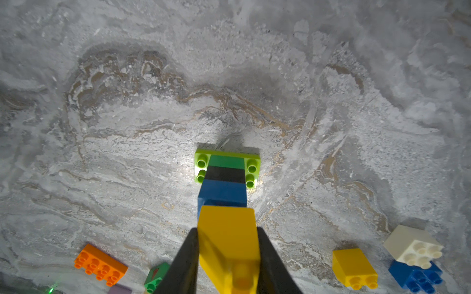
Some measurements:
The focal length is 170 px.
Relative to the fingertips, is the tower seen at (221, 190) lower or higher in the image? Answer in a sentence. The tower seen at (221, 190) is higher in the image.
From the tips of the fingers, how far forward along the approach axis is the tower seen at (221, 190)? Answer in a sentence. Projected onto the approach axis, the distance from the fingertips to the tower seen at (221, 190) comes to 25 mm.
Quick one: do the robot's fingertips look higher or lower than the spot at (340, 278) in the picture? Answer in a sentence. The robot's fingertips are higher in the picture.
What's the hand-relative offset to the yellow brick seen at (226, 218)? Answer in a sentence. From the current fingertip position, the yellow brick seen at (226, 218) is reached by moving 1 mm to the left, 15 mm up and 0 mm back.
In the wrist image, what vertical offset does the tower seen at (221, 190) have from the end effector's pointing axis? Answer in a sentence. The tool-frame vertical offset from the gripper line to the tower seen at (221, 190) comes out to 11 mm up.
